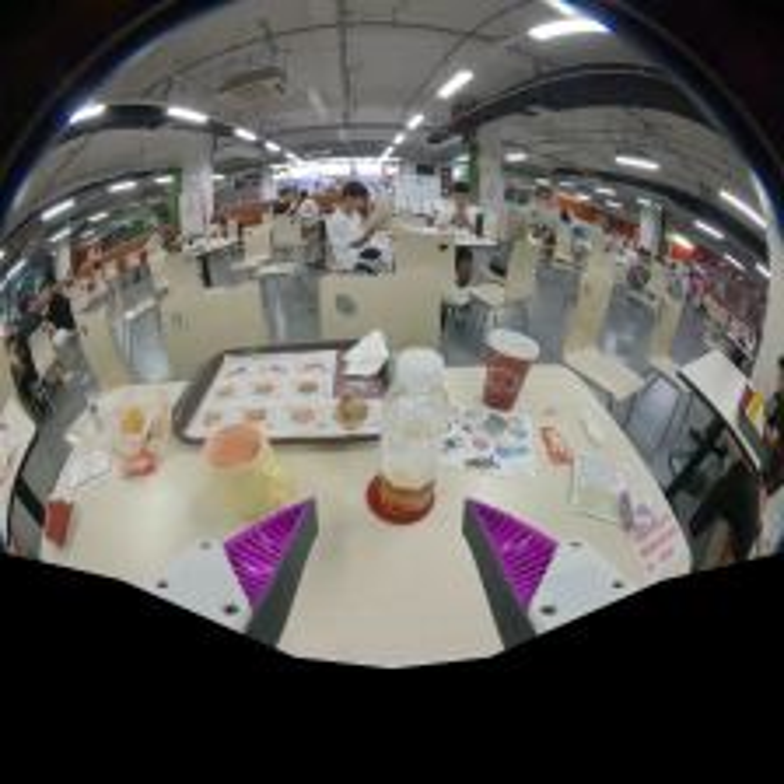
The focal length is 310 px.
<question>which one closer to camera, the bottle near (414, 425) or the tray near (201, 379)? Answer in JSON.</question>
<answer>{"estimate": "bottle"}</answer>
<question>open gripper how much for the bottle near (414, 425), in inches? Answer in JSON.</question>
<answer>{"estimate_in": 2.3}</answer>
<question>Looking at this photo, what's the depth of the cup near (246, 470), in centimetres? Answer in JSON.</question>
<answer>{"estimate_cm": 30.4}</answer>
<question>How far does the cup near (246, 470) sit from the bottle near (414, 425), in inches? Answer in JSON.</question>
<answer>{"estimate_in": 7.6}</answer>
